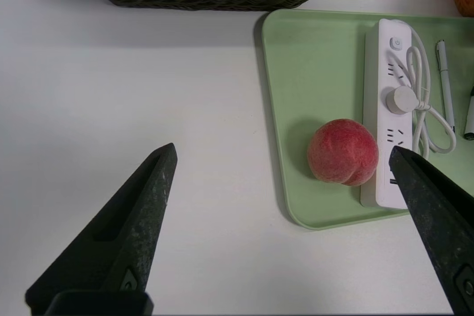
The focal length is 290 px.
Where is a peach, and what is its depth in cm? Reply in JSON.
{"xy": [342, 147], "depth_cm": 27.4}
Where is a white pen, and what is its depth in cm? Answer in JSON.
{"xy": [441, 50], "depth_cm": 40.6}
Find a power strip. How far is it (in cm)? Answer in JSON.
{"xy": [388, 125], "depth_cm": 33.4}
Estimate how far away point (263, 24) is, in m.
0.344
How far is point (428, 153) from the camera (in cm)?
38.0
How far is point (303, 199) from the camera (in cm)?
32.7
